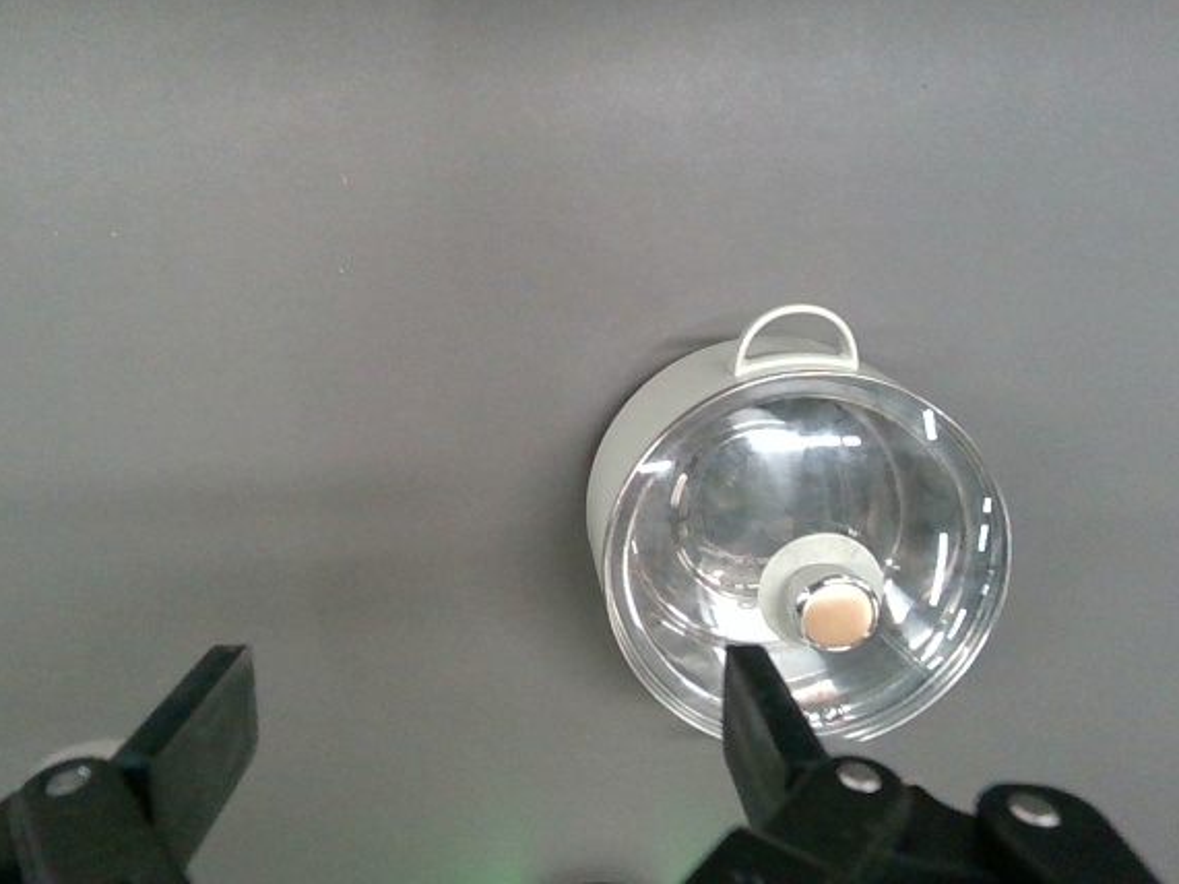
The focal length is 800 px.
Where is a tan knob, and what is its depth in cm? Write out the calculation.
Pixel: (839, 606)
Edges: (798, 613), (876, 613)
Size in the image = 876 - 798 = 78 px
Real size: about 4.2 cm
Depth = focal length * real size / size in the image = 800 * 4.2 / 78 = 43.1 cm
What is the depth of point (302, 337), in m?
0.580
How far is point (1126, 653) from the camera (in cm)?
62.8
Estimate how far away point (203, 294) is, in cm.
57.4
